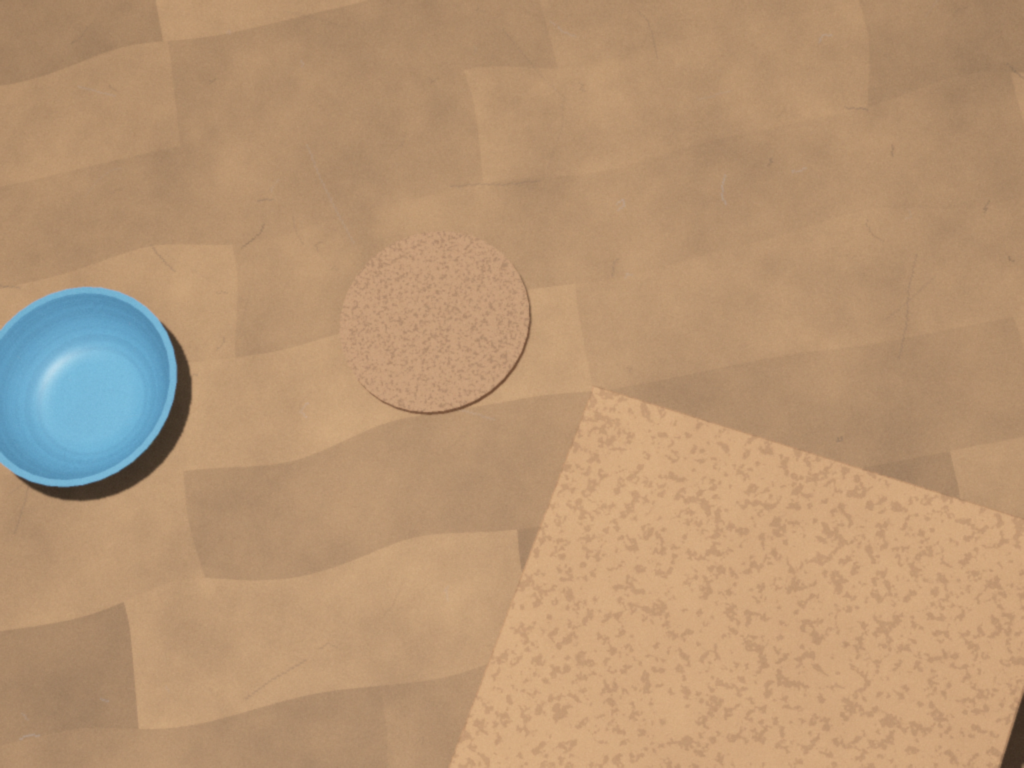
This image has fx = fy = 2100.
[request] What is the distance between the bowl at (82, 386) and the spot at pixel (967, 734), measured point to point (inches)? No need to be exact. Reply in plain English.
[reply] The actual distance between the bowl at (82, 386) and the spot at pixel (967, 734) is close to 16 in.
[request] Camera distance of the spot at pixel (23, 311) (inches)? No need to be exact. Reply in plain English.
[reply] From the lens, the spot at pixel (23, 311) is about 37 in away.
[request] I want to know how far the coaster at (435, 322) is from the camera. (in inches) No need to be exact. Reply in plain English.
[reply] Along the camera's viewing axis, the coaster at (435, 322) is 37 in out.
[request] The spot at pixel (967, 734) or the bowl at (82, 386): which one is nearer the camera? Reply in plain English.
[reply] Looking at the spot at pixel (967, 734) and the bowl at (82, 386), the camera sits closer to the spot at pixel (967, 734).
